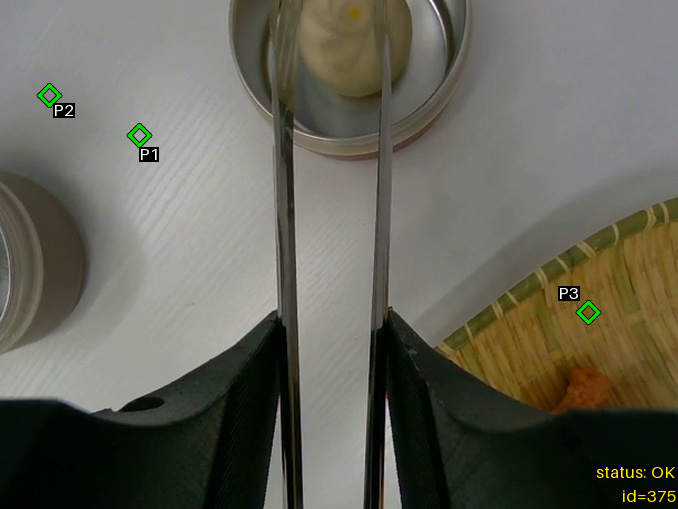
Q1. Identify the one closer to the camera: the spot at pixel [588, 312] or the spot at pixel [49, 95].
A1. spot at pixel [588, 312]

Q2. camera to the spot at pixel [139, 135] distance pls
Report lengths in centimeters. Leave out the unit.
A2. 27.2

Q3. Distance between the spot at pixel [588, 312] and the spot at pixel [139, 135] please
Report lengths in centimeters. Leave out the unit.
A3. 28.1

